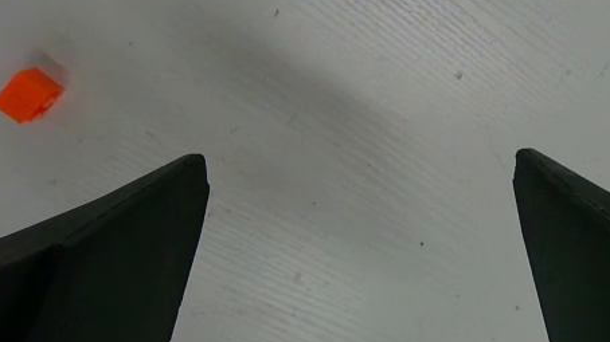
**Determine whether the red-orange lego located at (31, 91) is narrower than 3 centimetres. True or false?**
True.

